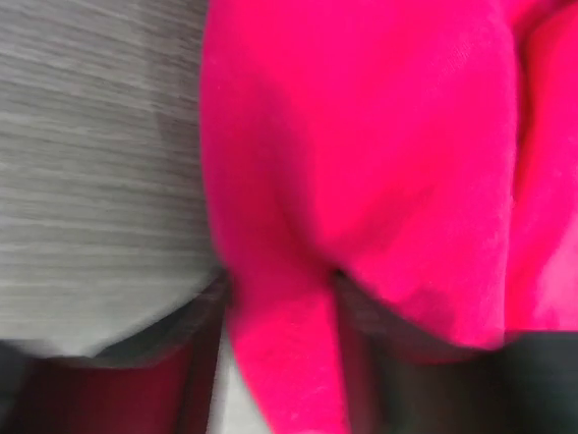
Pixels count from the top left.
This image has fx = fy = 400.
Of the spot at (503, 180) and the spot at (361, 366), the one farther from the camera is the spot at (503, 180).
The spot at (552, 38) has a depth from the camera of 0.144 m.
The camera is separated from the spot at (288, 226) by 0.135 m.
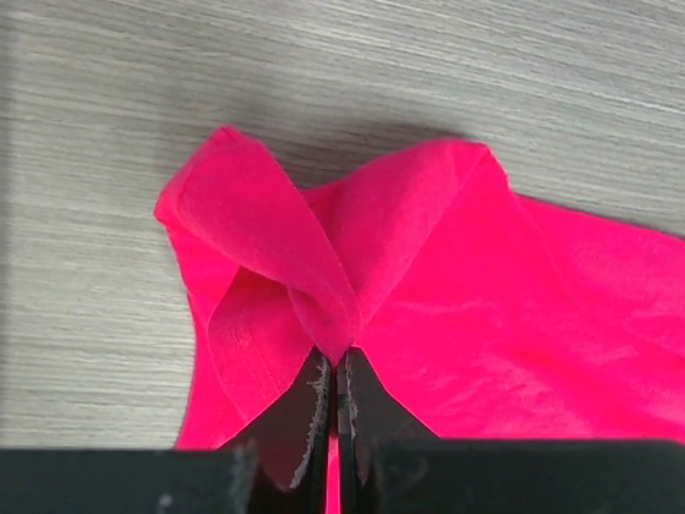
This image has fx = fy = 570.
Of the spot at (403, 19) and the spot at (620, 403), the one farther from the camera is the spot at (620, 403).
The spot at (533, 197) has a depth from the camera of 0.301 m.
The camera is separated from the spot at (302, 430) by 0.086 m.
